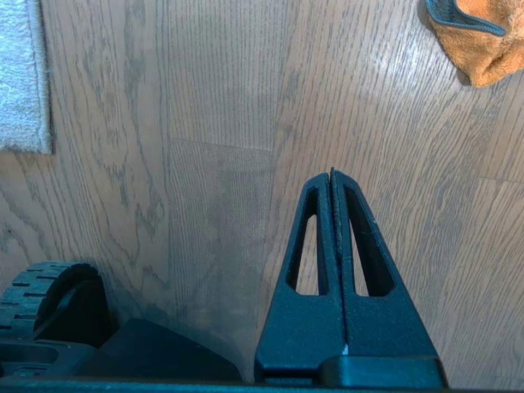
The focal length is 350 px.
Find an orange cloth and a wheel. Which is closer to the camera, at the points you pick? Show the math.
Orange cloth: at (498, 34), depth ≈ 32.4 cm
Wheel: at (41, 284), depth ≈ 40.7 cm
Depths: 32.4 < 40.7
Closer to the camera: orange cloth
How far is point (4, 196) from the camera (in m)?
0.468
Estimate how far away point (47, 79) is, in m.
0.409
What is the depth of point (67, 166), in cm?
44.8
